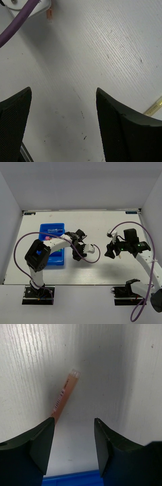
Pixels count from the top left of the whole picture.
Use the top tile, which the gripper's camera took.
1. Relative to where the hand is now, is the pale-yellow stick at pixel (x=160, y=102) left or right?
I'd say right.
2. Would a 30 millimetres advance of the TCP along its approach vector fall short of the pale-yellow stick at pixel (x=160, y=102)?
yes
